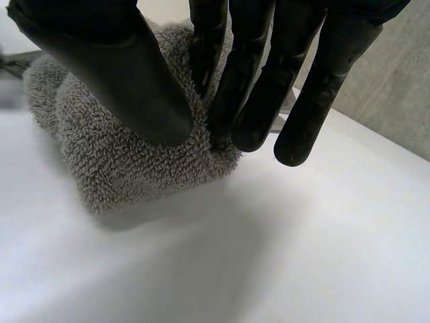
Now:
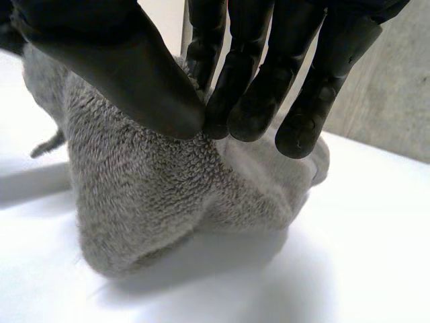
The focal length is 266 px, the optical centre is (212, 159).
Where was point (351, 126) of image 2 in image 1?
[365, 110]
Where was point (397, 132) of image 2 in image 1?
[411, 125]
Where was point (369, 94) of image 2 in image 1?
[393, 79]
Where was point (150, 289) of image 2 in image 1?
[127, 223]
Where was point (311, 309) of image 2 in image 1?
[294, 276]
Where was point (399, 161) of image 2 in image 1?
[405, 154]
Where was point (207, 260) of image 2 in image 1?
[194, 208]
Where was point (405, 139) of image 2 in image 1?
[417, 134]
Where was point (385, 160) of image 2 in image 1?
[392, 150]
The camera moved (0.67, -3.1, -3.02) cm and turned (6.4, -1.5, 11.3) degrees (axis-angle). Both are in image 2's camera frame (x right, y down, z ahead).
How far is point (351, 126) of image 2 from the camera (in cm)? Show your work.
Match in image 1: (365, 110)
Lens distortion: small
Without the rotation = (365, 110) rotated by (-6.4, 1.5, -11.3) degrees = (361, 110)
Parallax in y = 110 - 126 = -16 px
Pixels from centre = 110 - 159 = -49 px
Depth = (focal length * move down - pixels from centre * move ahead) / parallax = (266 * (-3.1) - (-49) * (-3.02)) / (-16) = (-824.6 - 147.98) / (-16) = -972.58 / (-16) = 60.8 cm
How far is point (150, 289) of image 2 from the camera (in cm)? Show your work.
Match in image 1: (127, 223)
Lens distortion: small
Without the rotation = (127, 223) rotated by (-6.4, 1.5, -11.3) degrees = (149, 270)
Parallax in y = 270 - 289 = -19 px
Pixels from centre = 270 - 159 = 111 px
Depth = (focal length * move down - pixels from centre * move ahead) / parallax = (266 * (-3.1) - 111 * (-3.02)) / (-19) = (-824.6 - (-335.22)) / (-19) = -489.38 / (-19) = 25.8 cm
